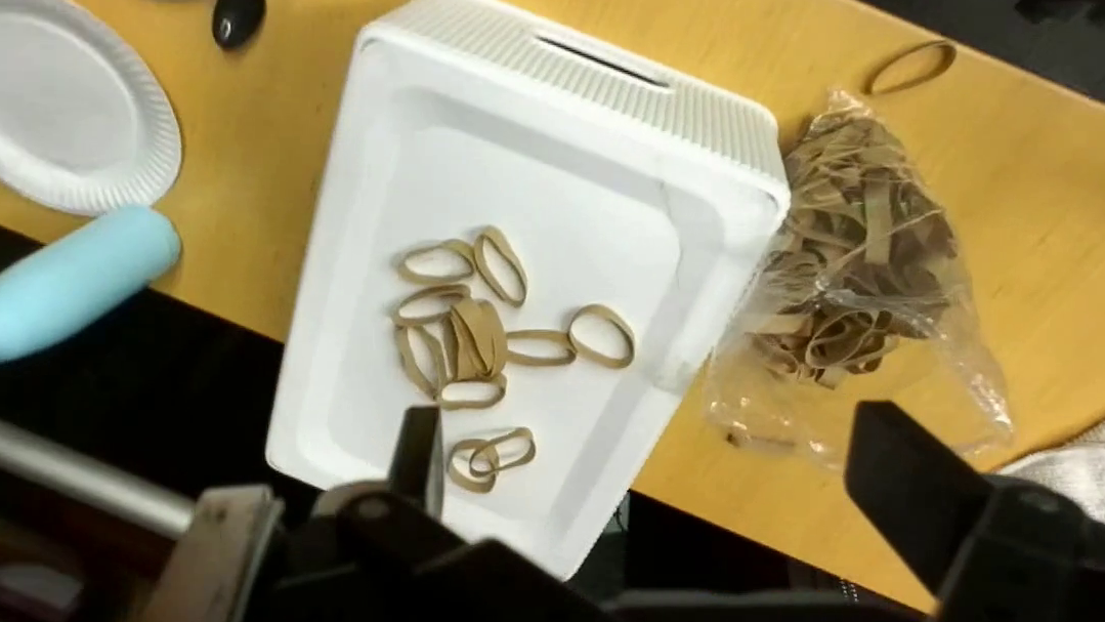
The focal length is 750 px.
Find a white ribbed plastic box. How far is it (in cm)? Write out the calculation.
Position in the image: (566, 190)
Opposite edges: (316, 208), (704, 358)
Apparent size = √((704 − 316)² + (358 − 208)²) = 416 px
Actual size ≈ 26.4 cm
Distance = focal length × actual size / apparent size = 750 × 26.4 / 416 = 47.6 cm
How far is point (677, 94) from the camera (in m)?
0.507
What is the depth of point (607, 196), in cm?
44.4
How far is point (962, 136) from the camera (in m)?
0.541
